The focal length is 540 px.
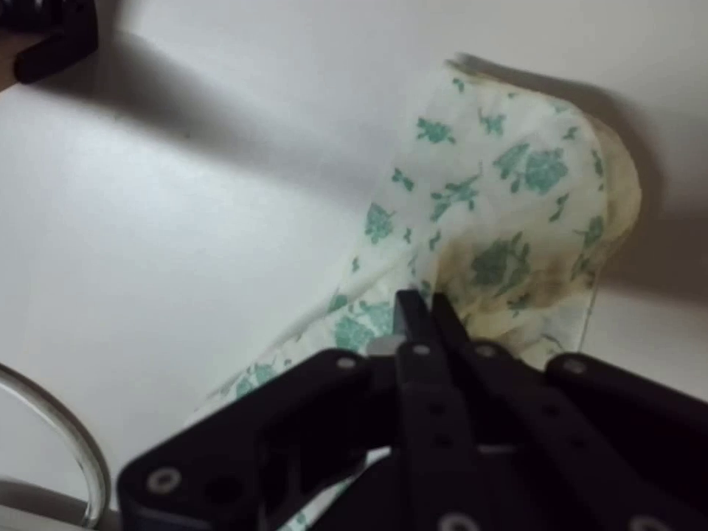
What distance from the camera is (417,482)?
7.7 cm

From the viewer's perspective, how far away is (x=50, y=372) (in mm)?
266

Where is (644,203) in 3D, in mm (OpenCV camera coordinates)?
(106, -23, 204)

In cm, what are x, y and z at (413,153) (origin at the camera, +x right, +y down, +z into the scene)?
(2.1, -4.1, 19.7)

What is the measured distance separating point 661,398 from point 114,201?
0.209 meters

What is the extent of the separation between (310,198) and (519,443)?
14.1cm

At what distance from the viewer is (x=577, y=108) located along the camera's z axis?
6.96 inches

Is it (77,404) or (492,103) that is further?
(77,404)

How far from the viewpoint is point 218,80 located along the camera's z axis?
20.6cm

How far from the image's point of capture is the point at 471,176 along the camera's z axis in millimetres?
192

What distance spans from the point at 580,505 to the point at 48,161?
0.764ft

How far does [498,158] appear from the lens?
7.26 inches

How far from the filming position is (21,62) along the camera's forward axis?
173 mm

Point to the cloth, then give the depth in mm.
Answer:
(501, 177), 181 mm

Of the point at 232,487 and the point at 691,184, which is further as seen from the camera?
the point at 691,184

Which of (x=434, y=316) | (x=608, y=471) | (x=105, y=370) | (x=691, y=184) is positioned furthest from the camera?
(x=105, y=370)

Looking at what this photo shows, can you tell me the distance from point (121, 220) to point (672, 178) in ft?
0.715

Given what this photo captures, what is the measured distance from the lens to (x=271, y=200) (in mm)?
220
